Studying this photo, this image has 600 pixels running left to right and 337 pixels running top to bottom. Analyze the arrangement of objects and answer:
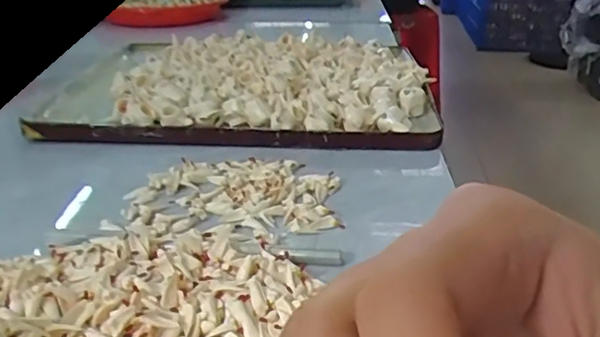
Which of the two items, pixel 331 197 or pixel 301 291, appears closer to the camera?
pixel 301 291

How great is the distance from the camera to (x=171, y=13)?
0.769 meters

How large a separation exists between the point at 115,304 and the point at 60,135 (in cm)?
21.6

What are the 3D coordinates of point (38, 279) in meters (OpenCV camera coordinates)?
(-0.114, 0.048, 0.256)

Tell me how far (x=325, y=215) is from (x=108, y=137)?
0.594 feet

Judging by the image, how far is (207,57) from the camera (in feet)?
1.757

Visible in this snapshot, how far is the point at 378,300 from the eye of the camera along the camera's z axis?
10.1cm

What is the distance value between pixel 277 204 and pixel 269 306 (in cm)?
9.0

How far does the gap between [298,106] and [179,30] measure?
43.7cm

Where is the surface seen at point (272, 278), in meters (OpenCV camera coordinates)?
(-0.012, 0.047, 0.253)

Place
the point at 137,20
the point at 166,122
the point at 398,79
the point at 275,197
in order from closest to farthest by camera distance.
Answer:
the point at 275,197
the point at 166,122
the point at 398,79
the point at 137,20

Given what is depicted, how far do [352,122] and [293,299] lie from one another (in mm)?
189

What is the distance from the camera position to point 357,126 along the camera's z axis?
1.331 ft

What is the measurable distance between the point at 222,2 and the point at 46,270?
2.057 ft

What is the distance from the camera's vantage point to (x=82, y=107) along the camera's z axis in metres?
0.482

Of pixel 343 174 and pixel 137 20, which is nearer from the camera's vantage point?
pixel 343 174

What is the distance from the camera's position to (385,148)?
1.292ft

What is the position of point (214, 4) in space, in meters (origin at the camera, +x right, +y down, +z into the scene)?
(-0.117, -0.226, 0.812)

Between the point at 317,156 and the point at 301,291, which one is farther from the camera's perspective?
the point at 317,156

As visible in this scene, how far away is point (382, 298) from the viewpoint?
0.101 metres

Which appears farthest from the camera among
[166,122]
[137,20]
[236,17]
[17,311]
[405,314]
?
[236,17]

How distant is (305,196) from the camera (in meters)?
0.339

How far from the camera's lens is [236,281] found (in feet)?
0.822
